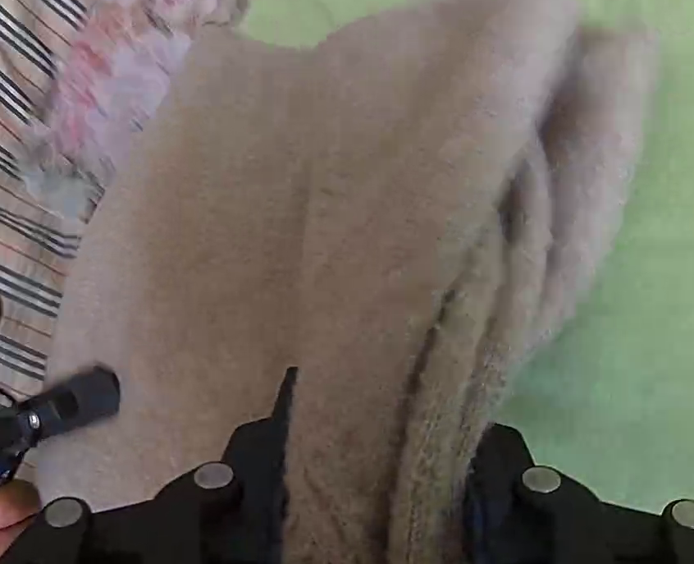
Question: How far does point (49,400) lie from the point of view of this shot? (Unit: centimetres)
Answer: roughly 17.8 centimetres

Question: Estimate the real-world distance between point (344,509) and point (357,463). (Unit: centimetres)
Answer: roughly 0.9 centimetres

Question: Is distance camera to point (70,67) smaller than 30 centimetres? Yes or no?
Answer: no

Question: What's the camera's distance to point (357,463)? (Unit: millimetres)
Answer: roughly 89 millimetres

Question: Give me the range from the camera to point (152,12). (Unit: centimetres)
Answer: roughly 49.9 centimetres

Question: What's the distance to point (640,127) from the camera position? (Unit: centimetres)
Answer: roughly 11.9 centimetres

